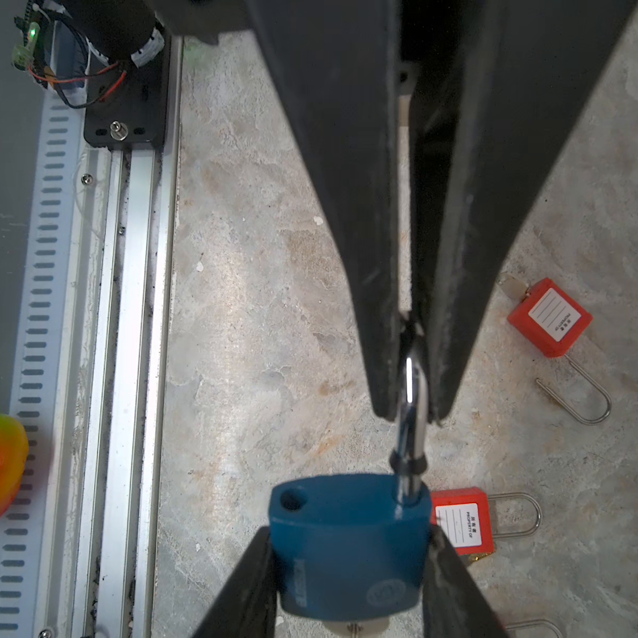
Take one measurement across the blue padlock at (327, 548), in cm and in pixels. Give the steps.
True span ≈ 3.3 cm
Opposite edges: (273, 551), (427, 544)
Span in the image = √((427 - 273)² + (551 - 544)²) = 154 px
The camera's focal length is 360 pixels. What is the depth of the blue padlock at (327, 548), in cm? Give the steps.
Distance from the camera = focal length · true span / span in the image = 360 · 3.3 / 154 = 7.7 cm
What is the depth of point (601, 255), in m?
0.299
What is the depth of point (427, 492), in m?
0.079
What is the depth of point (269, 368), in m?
0.303
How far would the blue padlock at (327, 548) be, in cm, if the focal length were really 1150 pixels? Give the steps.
Distance from the camera = focal length · true span / span in the image = 1150 · 3.3 / 154 = 24.6 cm
